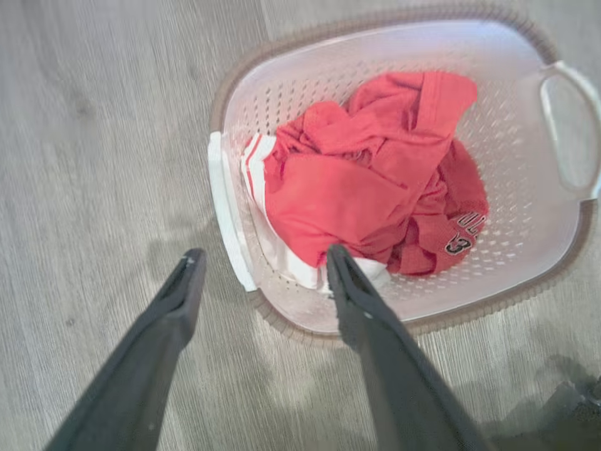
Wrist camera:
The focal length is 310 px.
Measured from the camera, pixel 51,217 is 330 millimeters away.
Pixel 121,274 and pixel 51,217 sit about 106 millimeters from each other.
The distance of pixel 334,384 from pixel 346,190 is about 242 millimeters.
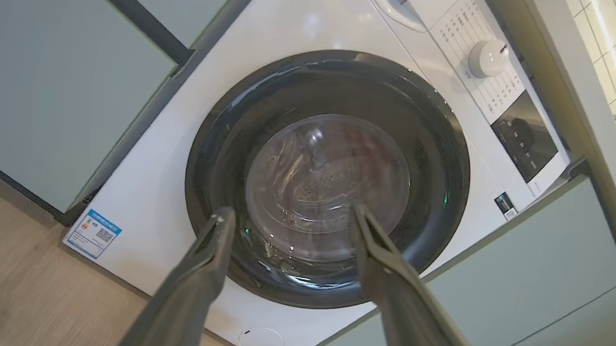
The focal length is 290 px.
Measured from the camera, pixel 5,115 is 443 millimeters away.
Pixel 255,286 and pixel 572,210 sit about 666 millimeters from each other.
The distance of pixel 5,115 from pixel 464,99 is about 754 millimeters.
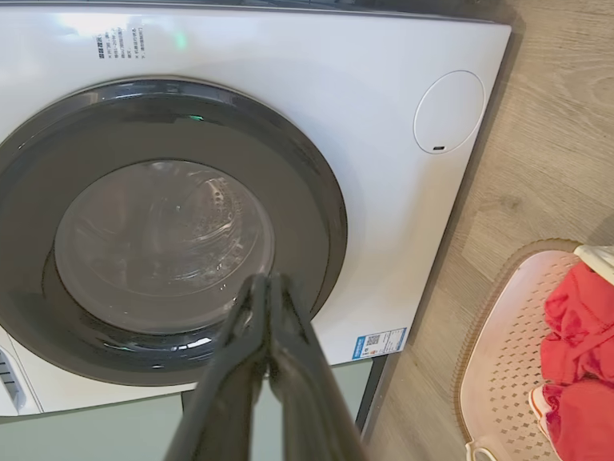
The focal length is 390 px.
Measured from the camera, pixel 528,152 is 552 millimeters away.
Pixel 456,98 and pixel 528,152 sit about 120 millimeters from each other.
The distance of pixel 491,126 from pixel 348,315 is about 380 millimeters.
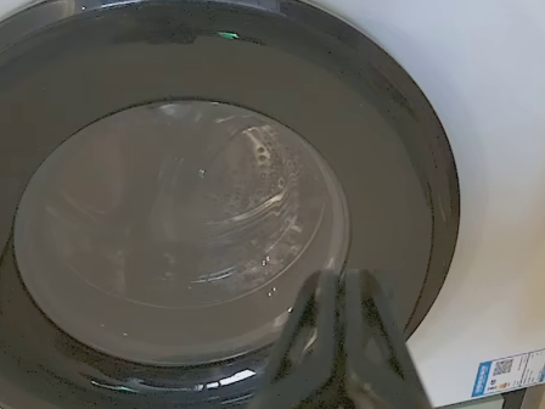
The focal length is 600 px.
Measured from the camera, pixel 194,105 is 495 millimeters away.
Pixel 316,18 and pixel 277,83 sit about 61 millimeters from each other.
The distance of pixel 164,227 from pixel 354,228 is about 176 millimeters.
